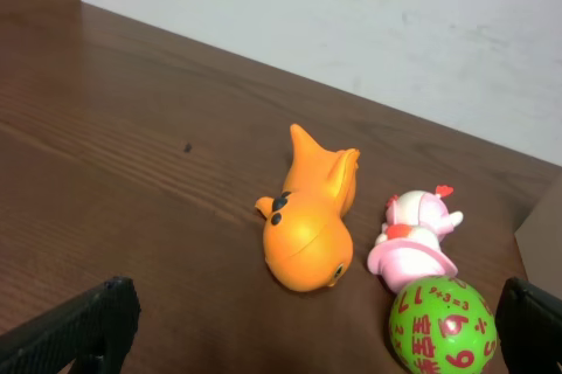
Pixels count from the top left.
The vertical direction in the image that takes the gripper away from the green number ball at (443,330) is up.
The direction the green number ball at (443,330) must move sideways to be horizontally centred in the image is left.
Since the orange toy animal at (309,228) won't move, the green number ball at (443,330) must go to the left in the image to meet it.
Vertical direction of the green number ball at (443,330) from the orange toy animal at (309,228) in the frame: down
